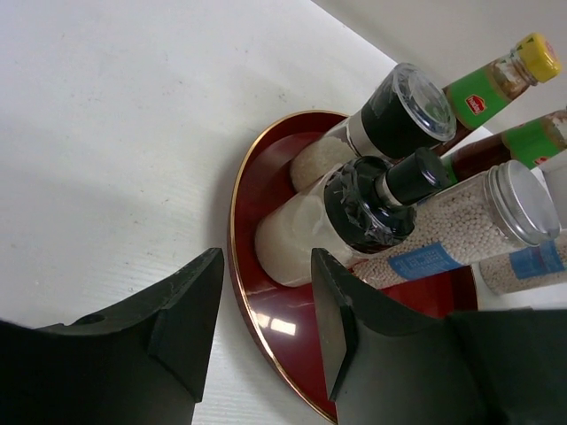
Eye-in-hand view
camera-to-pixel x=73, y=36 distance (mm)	260
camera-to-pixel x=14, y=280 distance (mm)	187
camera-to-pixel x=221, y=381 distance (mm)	226
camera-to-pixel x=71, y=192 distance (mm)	219
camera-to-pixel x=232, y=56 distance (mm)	348
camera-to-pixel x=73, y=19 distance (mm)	266
